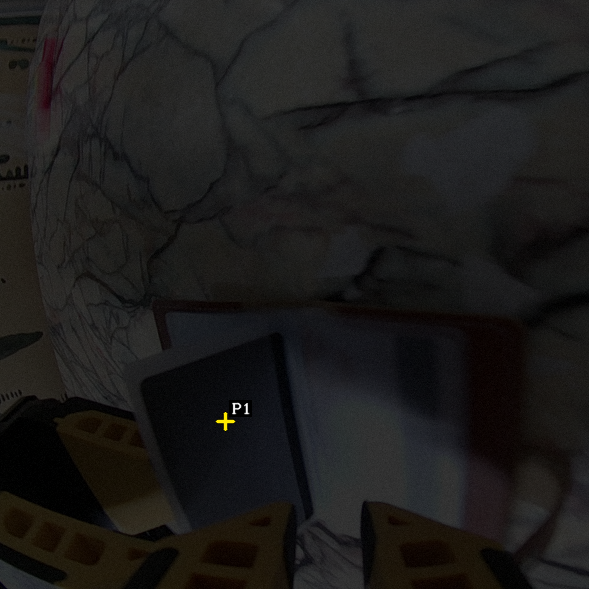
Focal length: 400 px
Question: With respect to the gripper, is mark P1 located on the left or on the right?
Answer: left

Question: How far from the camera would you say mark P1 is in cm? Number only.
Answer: 12

